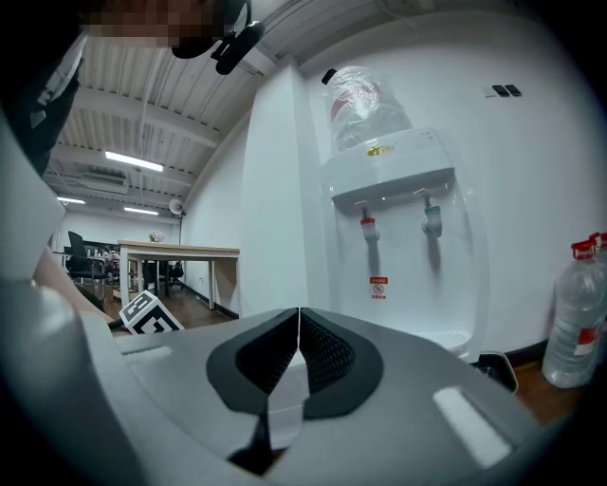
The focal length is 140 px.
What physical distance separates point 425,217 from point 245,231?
83.1cm

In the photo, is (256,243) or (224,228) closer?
(256,243)

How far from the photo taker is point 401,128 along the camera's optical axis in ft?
0.88

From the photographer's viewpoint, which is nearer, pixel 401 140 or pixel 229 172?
pixel 401 140

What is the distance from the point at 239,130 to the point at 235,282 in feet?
7.06

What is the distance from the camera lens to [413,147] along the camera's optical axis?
19.4 centimetres

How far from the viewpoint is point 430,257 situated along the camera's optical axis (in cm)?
19.7

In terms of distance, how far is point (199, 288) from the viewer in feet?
7.02

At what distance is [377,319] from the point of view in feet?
0.77

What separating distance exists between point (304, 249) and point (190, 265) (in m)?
3.42

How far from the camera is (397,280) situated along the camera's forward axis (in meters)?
0.23

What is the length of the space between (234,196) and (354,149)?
1.56m

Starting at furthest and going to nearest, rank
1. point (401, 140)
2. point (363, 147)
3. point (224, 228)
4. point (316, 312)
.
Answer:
point (224, 228), point (363, 147), point (401, 140), point (316, 312)

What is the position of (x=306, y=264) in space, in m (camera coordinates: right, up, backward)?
(0.016, -0.102, -0.539)

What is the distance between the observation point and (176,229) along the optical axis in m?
3.84

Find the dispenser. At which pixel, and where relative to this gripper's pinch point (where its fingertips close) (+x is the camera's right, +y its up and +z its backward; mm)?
(397, 218), offset (185, 88, -130)

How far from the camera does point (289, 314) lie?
0.09 metres

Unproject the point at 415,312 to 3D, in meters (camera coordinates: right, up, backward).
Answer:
(0.202, -0.134, -0.197)
